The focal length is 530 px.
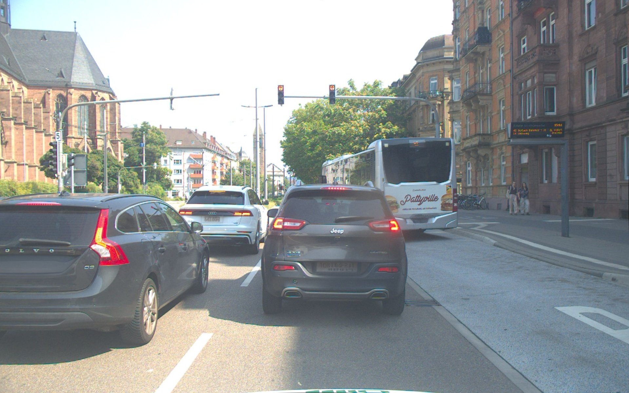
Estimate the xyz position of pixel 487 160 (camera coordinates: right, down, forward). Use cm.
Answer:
(1250, -230, 3932)

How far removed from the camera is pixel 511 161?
35481mm

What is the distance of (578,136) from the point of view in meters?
26.7

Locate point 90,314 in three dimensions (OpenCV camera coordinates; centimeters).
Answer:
(-199, 101, 460)

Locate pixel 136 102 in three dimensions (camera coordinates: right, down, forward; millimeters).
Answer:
(-8015, -3811, 23124)

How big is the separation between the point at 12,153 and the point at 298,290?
7914 centimetres

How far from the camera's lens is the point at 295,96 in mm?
23613

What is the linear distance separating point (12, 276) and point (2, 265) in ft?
0.83

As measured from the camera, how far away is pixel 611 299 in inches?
282

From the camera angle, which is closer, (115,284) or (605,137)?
(115,284)

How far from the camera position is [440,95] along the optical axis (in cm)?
6102

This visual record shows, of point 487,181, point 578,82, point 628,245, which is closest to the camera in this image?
point 628,245

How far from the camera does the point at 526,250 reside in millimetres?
12410

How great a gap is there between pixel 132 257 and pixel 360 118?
61.0 meters

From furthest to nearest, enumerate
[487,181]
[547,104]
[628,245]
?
[487,181], [547,104], [628,245]

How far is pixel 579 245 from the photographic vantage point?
13.4m

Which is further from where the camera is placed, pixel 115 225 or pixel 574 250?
pixel 574 250

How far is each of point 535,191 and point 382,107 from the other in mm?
38441

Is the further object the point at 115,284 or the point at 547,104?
the point at 547,104

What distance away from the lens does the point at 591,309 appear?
21.9ft

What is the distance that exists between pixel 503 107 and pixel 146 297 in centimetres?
3601

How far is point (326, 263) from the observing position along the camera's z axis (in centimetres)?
615

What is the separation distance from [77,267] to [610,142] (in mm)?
24704
